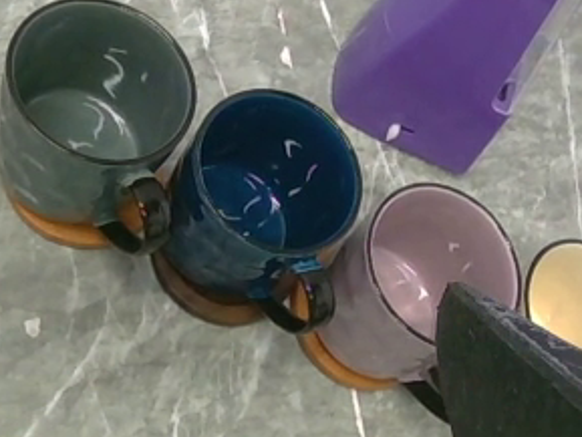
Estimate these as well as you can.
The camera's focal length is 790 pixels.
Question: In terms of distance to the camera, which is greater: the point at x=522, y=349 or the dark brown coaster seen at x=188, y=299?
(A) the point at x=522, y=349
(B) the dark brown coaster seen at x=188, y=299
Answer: (B) the dark brown coaster seen at x=188, y=299

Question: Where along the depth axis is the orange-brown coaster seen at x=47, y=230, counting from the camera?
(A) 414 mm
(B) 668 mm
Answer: (A) 414 mm

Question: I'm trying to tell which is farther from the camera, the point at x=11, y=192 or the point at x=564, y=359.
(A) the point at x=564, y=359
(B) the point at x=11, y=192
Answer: (B) the point at x=11, y=192

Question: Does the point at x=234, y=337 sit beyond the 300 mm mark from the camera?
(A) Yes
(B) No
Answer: (A) Yes

